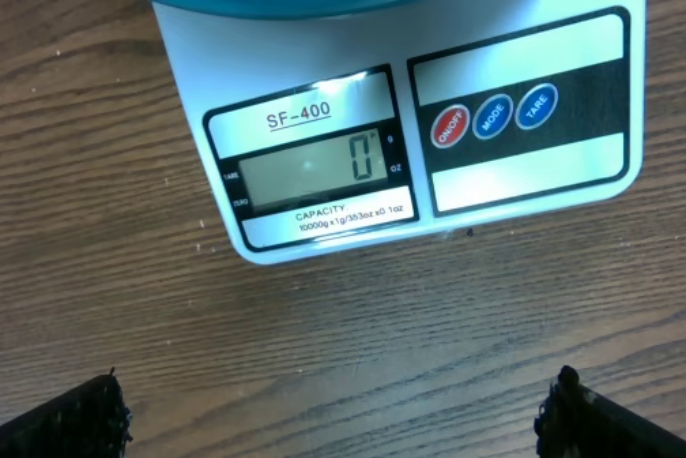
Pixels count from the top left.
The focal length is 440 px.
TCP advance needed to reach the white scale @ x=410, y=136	8 cm
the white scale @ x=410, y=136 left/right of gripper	right
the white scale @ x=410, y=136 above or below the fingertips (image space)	above
